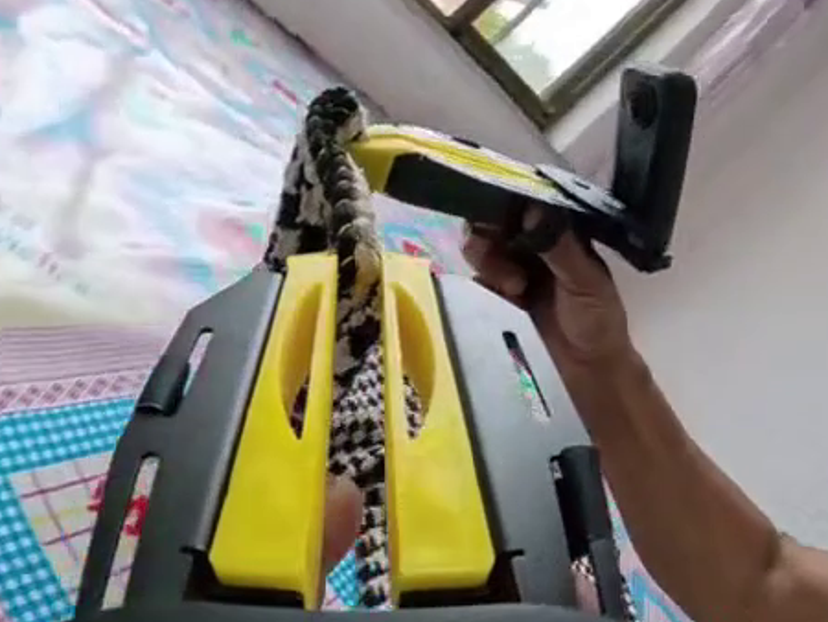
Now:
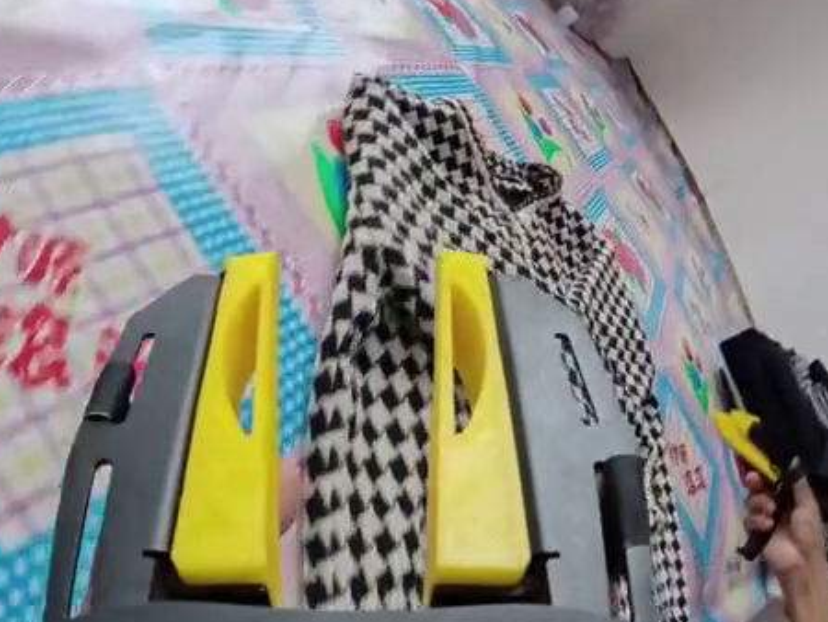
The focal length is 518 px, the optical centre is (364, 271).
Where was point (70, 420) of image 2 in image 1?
out of view
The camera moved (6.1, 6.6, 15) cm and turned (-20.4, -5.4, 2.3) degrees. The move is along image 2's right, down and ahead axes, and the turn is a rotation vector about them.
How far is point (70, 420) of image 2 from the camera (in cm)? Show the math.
Same point in image 1: out of view, so can't triangulate
Depth by eye ≈ 21.3 cm
